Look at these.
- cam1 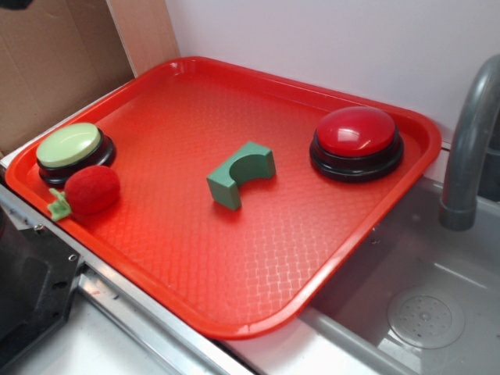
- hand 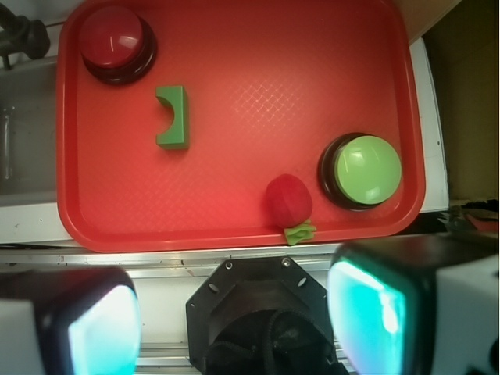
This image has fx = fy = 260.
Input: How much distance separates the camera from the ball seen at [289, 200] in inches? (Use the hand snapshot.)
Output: Roughly 9.8 inches.
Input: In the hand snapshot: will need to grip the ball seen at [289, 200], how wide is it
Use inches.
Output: Roughly 1.8 inches.
